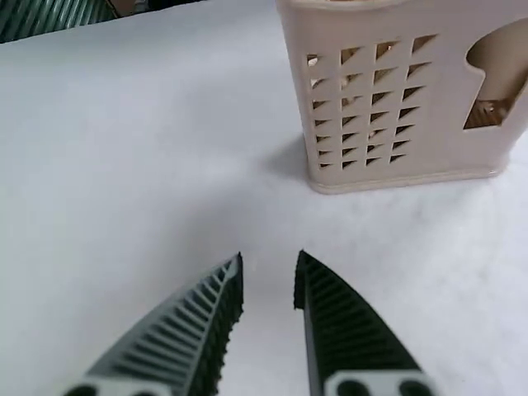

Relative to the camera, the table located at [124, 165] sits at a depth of 32.7 cm.
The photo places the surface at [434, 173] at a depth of 25.7 cm.
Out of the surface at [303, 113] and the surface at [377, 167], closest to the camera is the surface at [303, 113].
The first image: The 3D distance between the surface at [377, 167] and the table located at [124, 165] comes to 21.3 cm.
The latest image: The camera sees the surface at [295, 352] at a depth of 22.9 cm.
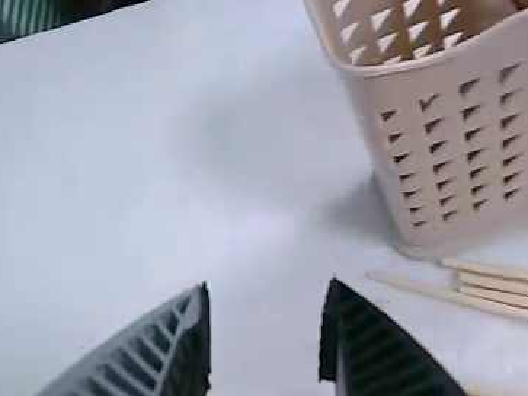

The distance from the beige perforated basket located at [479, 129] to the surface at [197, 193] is 19.8 cm.
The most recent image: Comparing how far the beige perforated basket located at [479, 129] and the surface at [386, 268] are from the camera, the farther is the surface at [386, 268].
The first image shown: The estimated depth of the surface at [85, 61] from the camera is 40.6 cm.
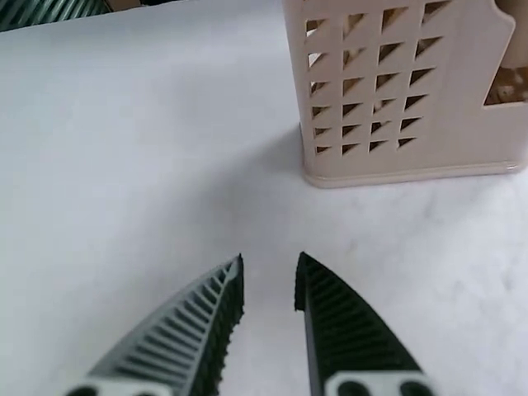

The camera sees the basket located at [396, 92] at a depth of 17.9 cm.
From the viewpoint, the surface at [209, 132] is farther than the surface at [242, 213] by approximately 4.5 cm.
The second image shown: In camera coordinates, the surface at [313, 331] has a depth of 35.5 cm.
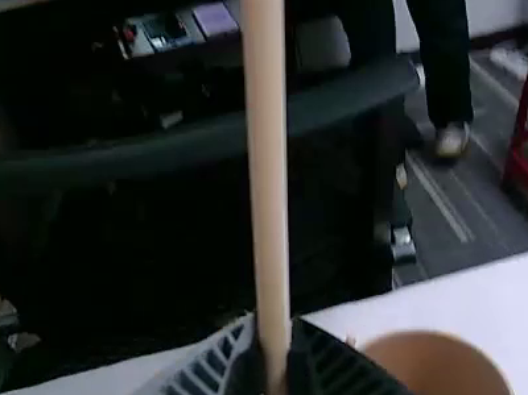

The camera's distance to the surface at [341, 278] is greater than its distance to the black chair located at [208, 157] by 30.9 cm.
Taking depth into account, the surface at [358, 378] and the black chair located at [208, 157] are 37.0 cm apart.
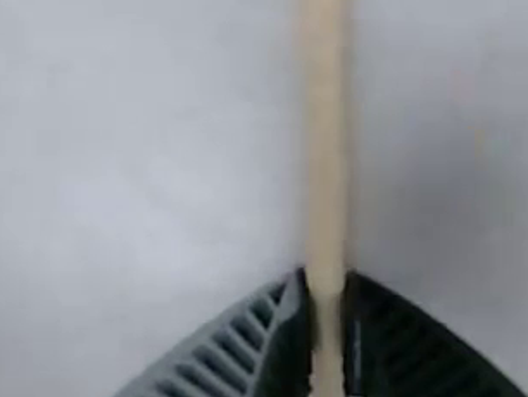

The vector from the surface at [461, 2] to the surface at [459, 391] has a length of 5.0 cm.
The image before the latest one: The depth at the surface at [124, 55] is 155.3 cm.
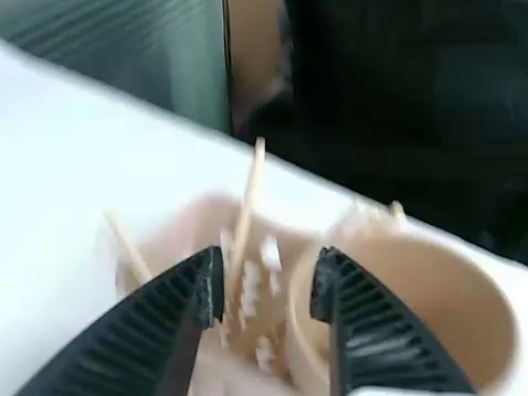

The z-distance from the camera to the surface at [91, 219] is 41.4 cm.
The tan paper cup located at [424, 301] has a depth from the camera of 21.5 cm.
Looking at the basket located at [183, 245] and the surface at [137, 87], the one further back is the surface at [137, 87].
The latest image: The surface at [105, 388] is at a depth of 8.5 cm.
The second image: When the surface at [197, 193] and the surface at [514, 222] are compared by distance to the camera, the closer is the surface at [514, 222].
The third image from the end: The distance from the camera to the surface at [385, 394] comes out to 10.1 cm.
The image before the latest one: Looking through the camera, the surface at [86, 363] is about 13.5 cm away.
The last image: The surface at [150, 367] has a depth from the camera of 9.0 cm.
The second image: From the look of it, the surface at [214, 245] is 39.7 cm from the camera.
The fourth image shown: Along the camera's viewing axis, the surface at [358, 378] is 10.6 cm out.
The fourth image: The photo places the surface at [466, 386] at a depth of 25.2 cm.
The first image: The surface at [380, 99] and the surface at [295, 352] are 15.6 cm apart.
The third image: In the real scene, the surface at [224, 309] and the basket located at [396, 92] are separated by 13.3 cm, point to point.
